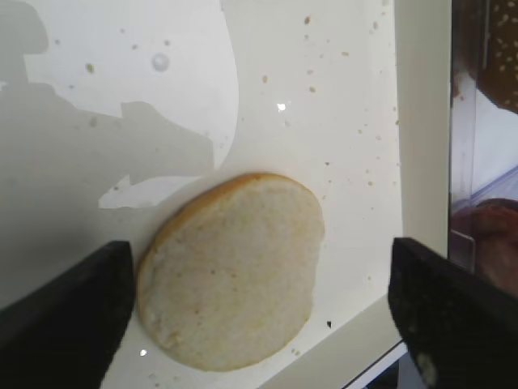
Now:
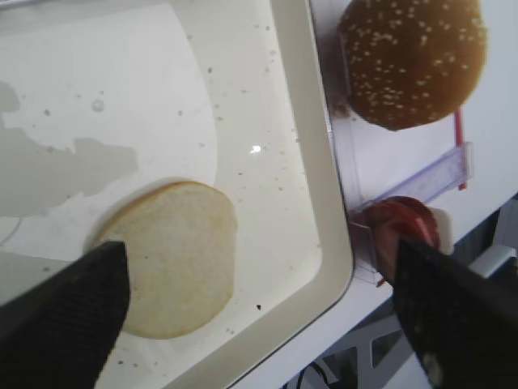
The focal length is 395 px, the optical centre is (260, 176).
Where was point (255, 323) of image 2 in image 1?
[322, 342]
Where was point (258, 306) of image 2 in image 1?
[328, 323]
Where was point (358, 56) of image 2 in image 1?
[512, 15]
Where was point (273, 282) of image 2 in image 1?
[349, 296]
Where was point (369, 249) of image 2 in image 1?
[469, 262]
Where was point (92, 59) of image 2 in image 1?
out of view
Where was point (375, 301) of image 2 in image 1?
hidden
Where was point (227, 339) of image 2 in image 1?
[292, 365]
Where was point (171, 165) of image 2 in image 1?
[248, 150]
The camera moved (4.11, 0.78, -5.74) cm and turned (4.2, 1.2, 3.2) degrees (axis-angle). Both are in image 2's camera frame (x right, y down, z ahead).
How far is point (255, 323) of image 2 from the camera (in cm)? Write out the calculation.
Match in image 1: (322, 342)
Lens distortion: small
Without the rotation = (322, 342) rotated by (-4.2, -1.2, -3.2) degrees = (326, 373)
Parallax in x = 326 - 255 = 71 px
Pixels from centre = 326 - 260 = 66 px
Depth = (focal length × move right - pixels from centre × move ahead) / parallax = (395 × 4.11 - 66 × (-5.74)) / 71 = (1623.45 - (-378.84)) / 71 = 2002.29 / 71 = 28.2 cm
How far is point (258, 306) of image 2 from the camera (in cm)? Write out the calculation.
Match in image 1: (328, 323)
Lens distortion: small
Without the rotation = (328, 323) rotated by (-4.2, -1.2, -3.2) degrees = (331, 352)
Parallax in x = 331 - 258 = 73 px
Pixels from centre = 331 - 260 = 71 px
Depth = (focal length × move right - pixels from centre × move ahead) / parallax = (395 × 4.11 - 71 × (-5.74)) / 73 = (1623.45 - (-407.54)) / 73 = 2030.99 / 73 = 27.8 cm
